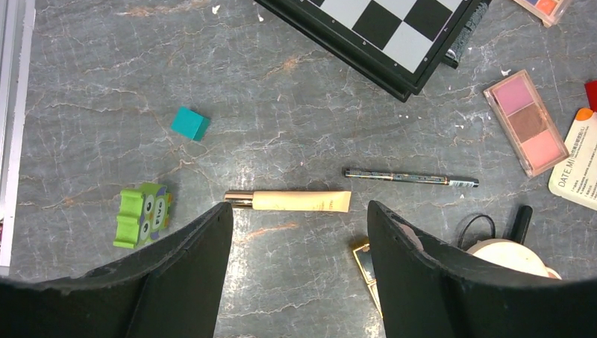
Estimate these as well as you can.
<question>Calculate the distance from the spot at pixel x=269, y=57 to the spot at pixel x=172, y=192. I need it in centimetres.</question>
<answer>17.3 cm</answer>
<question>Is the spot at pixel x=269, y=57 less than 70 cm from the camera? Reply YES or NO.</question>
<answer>YES</answer>
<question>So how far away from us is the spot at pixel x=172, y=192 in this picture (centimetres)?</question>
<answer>33.5 cm</answer>
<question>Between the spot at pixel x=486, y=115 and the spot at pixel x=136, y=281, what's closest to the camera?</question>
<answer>the spot at pixel x=136, y=281</answer>
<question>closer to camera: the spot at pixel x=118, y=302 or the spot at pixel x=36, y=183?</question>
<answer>the spot at pixel x=118, y=302</answer>
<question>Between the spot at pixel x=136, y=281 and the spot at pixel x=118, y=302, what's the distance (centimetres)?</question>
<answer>0.8 cm</answer>
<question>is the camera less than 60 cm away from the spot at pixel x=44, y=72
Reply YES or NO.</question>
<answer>YES</answer>
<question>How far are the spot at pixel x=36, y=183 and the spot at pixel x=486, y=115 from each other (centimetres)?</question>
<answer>47.6 cm</answer>
